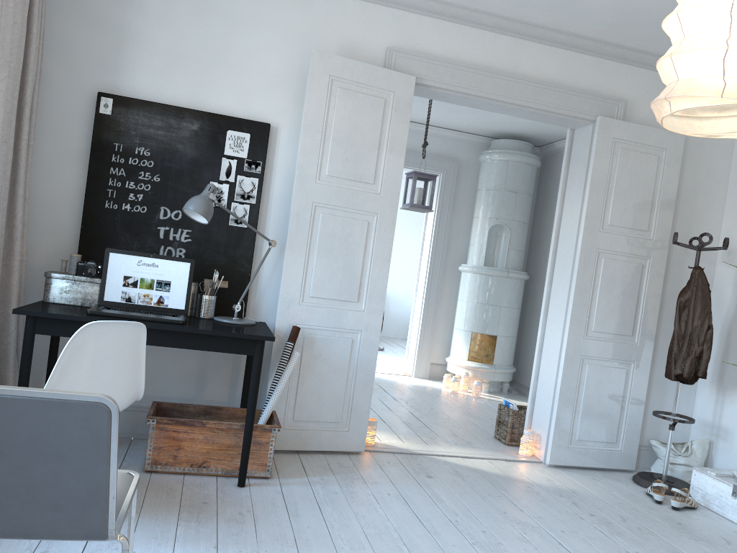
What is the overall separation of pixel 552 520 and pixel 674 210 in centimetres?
234

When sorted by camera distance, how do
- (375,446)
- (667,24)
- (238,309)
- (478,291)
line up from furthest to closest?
(478,291) > (375,446) > (238,309) > (667,24)

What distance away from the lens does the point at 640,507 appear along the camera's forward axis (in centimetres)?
368

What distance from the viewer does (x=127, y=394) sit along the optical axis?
101 inches

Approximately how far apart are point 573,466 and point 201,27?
3658 millimetres

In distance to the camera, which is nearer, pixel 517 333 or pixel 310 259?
pixel 310 259

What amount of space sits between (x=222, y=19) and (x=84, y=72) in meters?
0.82

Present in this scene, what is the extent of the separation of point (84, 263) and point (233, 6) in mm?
1705

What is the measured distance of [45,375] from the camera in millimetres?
3578

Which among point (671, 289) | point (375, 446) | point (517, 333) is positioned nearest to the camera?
point (375, 446)

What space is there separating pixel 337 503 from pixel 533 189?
15.9 feet

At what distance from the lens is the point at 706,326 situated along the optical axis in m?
3.96

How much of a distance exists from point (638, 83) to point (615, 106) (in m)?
0.26

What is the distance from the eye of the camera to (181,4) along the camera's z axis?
3.62 m

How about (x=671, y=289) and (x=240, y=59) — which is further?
(x=671, y=289)

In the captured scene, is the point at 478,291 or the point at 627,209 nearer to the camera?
the point at 627,209

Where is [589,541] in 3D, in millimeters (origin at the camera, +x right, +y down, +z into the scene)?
(1060, 1211, 3057)

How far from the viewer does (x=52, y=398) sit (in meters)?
1.36

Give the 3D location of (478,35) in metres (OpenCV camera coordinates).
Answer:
(0.70, -1.60, 4.05)

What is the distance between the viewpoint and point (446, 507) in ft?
10.6

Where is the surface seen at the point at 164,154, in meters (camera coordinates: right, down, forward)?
(-1.15, -0.75, 3.60)

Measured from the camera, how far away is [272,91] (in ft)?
12.4

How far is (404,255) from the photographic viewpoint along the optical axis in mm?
11319
